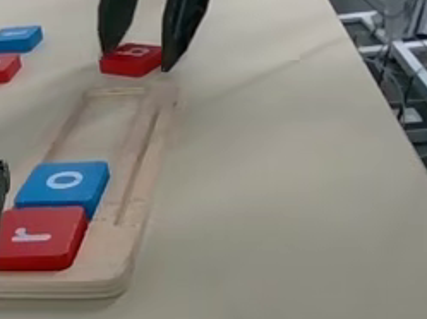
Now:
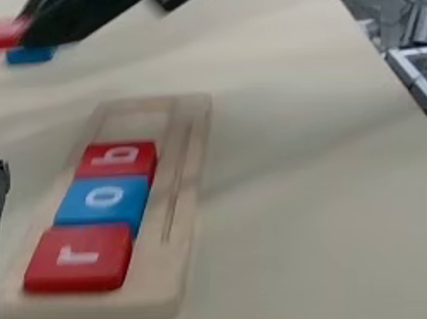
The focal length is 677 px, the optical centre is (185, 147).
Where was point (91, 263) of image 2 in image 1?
[44, 242]
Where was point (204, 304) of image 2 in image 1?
[151, 284]
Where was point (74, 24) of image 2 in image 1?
moved
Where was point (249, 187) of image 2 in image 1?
[209, 173]
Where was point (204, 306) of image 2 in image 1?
[151, 286]
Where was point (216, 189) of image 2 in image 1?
[177, 174]
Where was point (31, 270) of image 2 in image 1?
out of view
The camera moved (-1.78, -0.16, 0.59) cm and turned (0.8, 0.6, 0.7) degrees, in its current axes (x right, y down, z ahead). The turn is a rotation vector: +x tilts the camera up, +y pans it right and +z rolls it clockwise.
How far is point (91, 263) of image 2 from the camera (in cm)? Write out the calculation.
In image 1: (44, 242)
Lens distortion: small
With the camera's turn undone = (44, 242) rotated by (-0.8, -0.6, -0.7) degrees = (38, 254)
Disparity in x = 38 - 91 = -53 px
Pixels from centre = 38 - 185 = -147 px
Depth = (focal length · move right - pixels from centre · move ahead) / disparity = (677 · (-1.78) - (-147) · 0.59) / (-53) = (-1205.06 - (-86.73)) / (-53) = -1118.33 / (-53) = 21.1 cm
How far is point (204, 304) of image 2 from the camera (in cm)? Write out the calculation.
In image 1: (151, 284)
Lens distortion: small
With the camera's turn undone = (151, 284) rotated by (-0.8, -0.6, -0.7) degrees = (146, 294)
Disparity in x = 146 - 204 = -58 px
Pixels from centre = 146 - 185 = -39 px
Depth = (focal length · move right - pixels from centre · move ahead) / disparity = (677 · (-1.78) - (-39) · 0.59) / (-58) = (-1205.06 - (-23.01)) / (-58) = -1182.05 / (-58) = 20.4 cm
